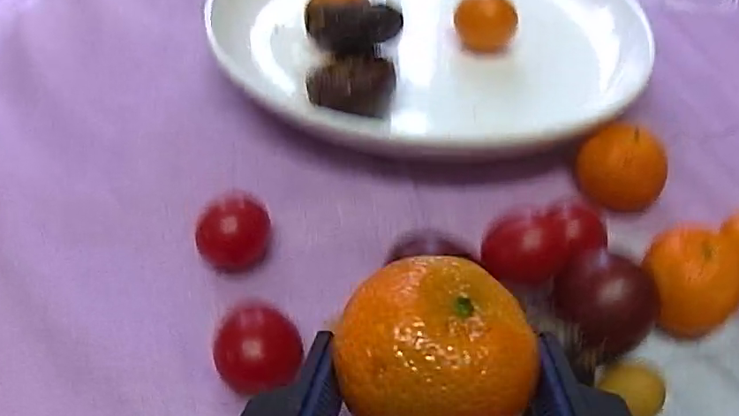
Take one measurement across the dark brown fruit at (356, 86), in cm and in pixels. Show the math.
Real size ≈ 4.0 cm
Edge pixels: (306, 86), (395, 86)
Size in pixels = 395 − 306 = 89 px
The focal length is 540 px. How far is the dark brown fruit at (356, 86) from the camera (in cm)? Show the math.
Depth = focal length × real size ÷ size in pixels = 540 × 4.0 ÷ 89 = 24.3 cm
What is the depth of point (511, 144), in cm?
22.1
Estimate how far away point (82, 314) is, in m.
0.179
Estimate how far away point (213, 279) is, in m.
0.199
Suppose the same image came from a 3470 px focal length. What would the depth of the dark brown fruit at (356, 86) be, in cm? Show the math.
Depth = focal length × real size ÷ size in pixels = 3470 × 4.0 ÷ 89 = 156.0 cm
